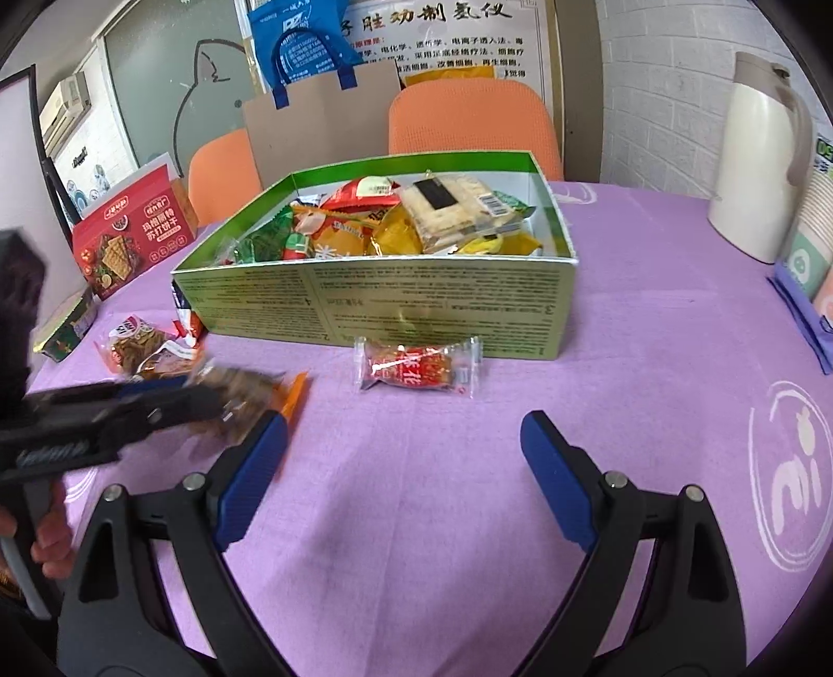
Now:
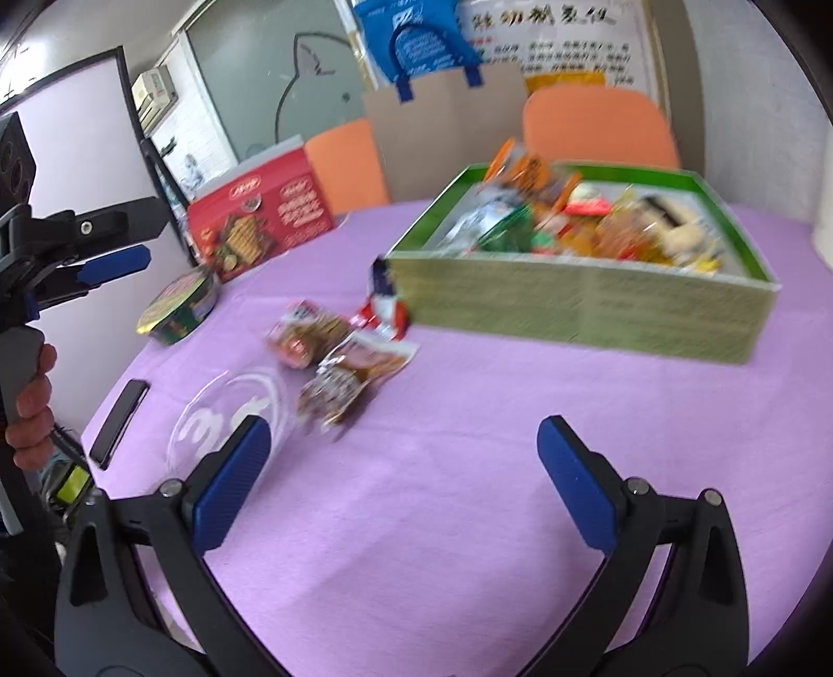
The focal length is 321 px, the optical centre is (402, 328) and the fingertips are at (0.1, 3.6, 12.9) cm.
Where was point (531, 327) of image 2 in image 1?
[287, 328]
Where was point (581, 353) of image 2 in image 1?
[335, 354]
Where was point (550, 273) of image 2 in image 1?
[276, 275]
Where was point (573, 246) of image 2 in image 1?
[331, 244]
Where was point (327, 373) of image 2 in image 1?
[141, 380]
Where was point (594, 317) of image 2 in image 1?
[331, 316]
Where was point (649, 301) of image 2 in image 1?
[378, 293]
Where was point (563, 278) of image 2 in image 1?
[287, 278]
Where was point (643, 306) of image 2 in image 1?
[375, 299]
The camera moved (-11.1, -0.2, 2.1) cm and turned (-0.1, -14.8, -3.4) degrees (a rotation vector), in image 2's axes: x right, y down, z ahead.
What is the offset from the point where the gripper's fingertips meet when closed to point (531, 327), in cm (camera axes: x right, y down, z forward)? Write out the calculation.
Same point in image 1: (287, 328)
Lens distortion: too large to triangulate
Depth by eye ≈ 20.6 cm
Right of the camera ≈ 8.8 cm
Down from the camera ≈ -0.1 cm
From the fingertips = (right, down, depth) − fingertips = (8.8, -0.1, 20.6) − (0.1, 3.6, 12.9) = (8.7, -3.7, 7.7) cm
If I closed now, would that point be between the fingertips? no
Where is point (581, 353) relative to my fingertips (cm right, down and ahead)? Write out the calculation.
Same point in image 1: (335, 354)
Lens distortion: too large to triangulate
Depth by eye ≈ 19.1 cm
Right of the camera ≈ 12.1 cm
Down from the camera ≈ 1.7 cm
From the fingertips = (right, down, depth) − fingertips = (12.1, 1.7, 19.1) − (0.1, 3.6, 12.9) = (12.0, -1.9, 6.2) cm
If I closed now, would that point be between the fingertips? no
